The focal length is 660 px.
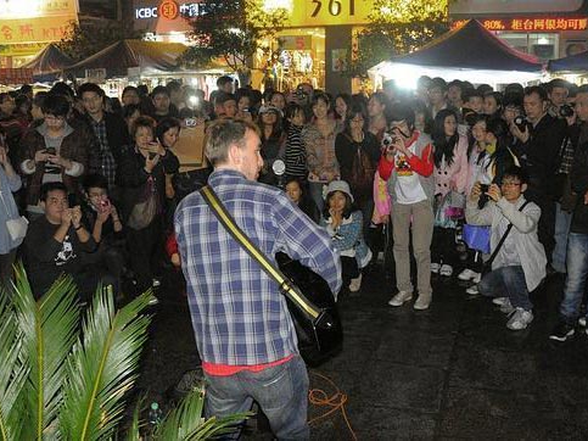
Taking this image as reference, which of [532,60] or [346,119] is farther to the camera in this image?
[532,60]

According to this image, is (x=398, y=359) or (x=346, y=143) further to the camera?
(x=346, y=143)

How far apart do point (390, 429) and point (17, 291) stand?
2.89m

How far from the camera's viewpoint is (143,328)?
245cm

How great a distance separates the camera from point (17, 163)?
6.77 meters

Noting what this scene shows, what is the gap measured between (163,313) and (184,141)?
2086 millimetres

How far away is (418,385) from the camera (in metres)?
5.06

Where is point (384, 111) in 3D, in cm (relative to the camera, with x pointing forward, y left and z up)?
(761, -104, 126)

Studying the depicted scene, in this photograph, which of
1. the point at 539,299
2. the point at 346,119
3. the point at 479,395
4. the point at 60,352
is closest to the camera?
the point at 60,352

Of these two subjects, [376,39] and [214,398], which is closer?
[214,398]

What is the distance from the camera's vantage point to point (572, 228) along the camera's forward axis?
5546 millimetres

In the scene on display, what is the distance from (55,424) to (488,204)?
5.42 meters

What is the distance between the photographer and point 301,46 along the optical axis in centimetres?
2150

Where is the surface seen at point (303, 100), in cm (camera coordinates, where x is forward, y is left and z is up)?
(1031, -15, 188)

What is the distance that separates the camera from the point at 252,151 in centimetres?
299

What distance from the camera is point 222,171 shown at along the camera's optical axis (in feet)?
9.66

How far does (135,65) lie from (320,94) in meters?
8.79

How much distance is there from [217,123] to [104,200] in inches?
143

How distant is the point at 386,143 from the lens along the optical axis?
20.3 ft

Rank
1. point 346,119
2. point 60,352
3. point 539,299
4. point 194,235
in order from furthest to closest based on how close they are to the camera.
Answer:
1. point 346,119
2. point 539,299
3. point 194,235
4. point 60,352

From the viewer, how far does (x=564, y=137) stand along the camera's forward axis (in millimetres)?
6990

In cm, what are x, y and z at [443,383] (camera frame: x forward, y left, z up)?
(509, -116, -126)

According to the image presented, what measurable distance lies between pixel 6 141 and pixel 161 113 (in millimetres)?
2181
